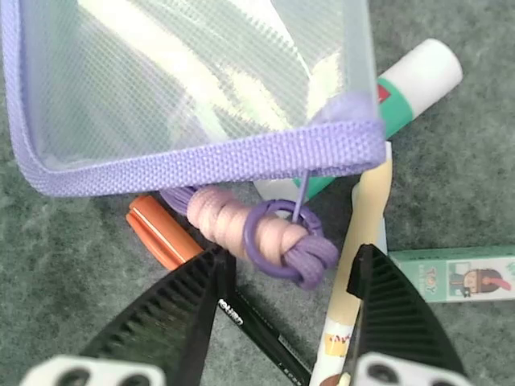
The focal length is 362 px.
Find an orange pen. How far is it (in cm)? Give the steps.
Position in the image: (162, 229)
Edges: (146, 245), (174, 219)
Size in pixels = √((174 − 146)² + (245 − 219)²) = 38 px
Physical size ≈ 1.5 cm
Depth = focal length × physical size / size in pixels = 362 × 1.5 / 38 = 14.3 cm
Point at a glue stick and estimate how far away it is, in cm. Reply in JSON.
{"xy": [419, 80], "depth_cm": 12.2}
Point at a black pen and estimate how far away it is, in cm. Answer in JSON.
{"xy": [261, 338], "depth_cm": 14.7}
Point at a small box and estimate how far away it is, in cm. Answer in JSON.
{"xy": [450, 274], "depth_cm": 13.1}
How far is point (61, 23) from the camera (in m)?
0.144
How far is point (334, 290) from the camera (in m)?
0.136
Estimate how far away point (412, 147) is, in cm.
14.1
